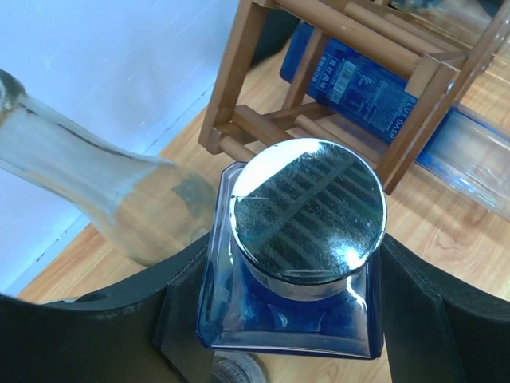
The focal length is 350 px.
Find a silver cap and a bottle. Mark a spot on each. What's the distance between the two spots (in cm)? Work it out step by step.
Silver cap: at (309, 211), depth ~ 9.4 cm
Bottle: at (290, 299), depth ~ 10.5 cm
Difference across the image ~ 2.8 cm
Depth difference = 10.5 - 9.4 = 1.1 cm
Total distance = sqrt(difference across the image**2 + depth difference**2) = sqrt(2.8**2 + 1.1**2) = 3.0 cm
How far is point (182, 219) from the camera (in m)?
0.232
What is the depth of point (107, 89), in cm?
35.4
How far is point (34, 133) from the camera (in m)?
0.128
